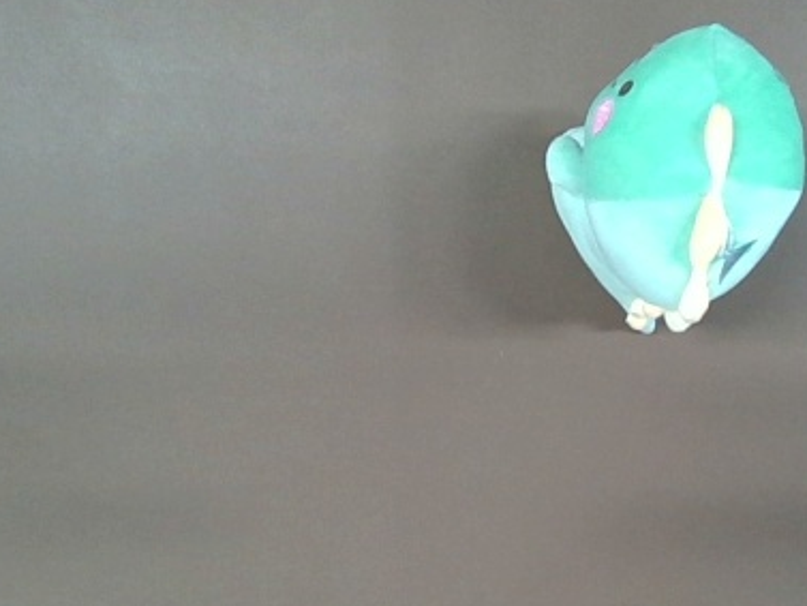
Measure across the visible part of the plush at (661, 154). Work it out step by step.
Physical span ≈ 10.6 cm
Edge pixels: (602, 91), (759, 257)
Apparent span = √((759 − 602)² + (257 − 91)²) = 228 px
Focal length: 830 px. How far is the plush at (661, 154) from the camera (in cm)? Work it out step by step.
Depth = focal length × physical span / apparent span = 830 × 10.6 / 228 = 38.6 cm
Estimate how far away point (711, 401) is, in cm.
56.8
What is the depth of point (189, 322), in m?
0.561
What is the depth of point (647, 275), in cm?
39.3
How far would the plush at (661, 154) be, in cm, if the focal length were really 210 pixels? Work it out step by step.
Depth = focal length × physical span / apparent span = 210 × 10.6 / 228 = 9.8 cm
